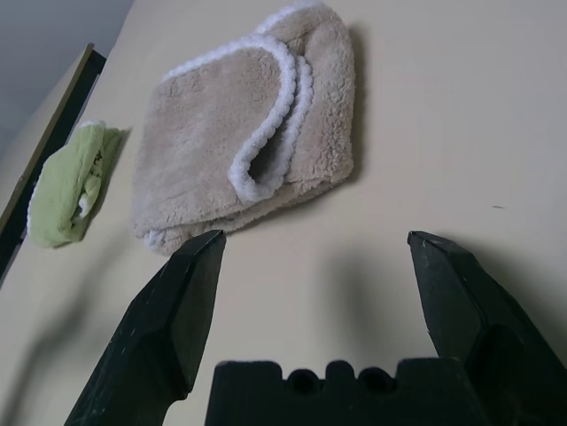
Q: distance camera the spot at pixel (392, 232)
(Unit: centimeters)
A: 14.0 cm
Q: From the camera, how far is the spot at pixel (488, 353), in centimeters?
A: 7.9 cm
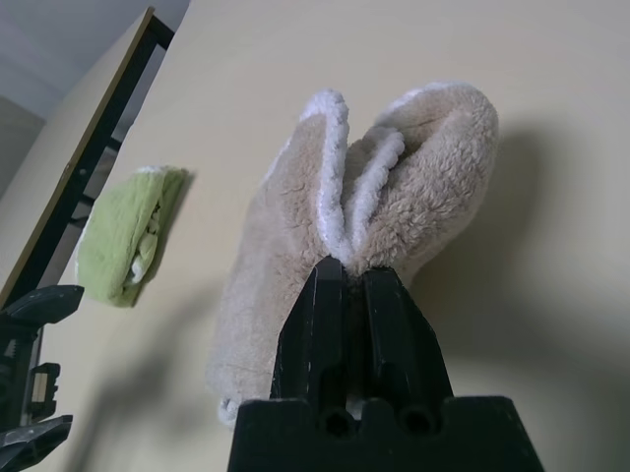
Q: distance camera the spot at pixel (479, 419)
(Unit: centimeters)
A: 6.2 cm
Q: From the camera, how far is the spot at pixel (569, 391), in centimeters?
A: 11.8 cm
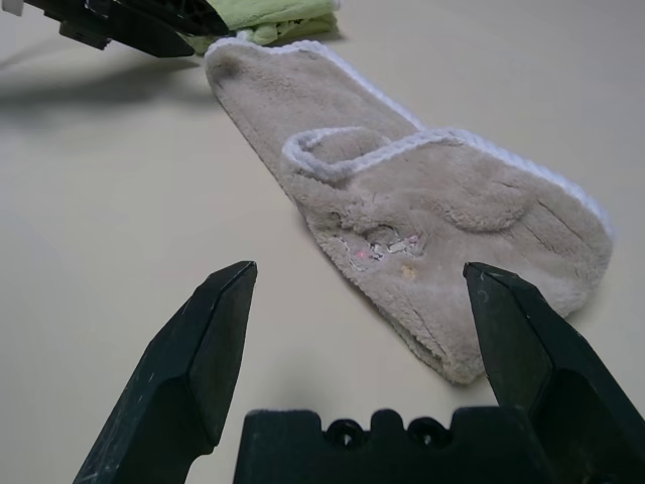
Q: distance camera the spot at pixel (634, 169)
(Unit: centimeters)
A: 25.8 cm
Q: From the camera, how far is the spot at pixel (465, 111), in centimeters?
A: 28.4 cm
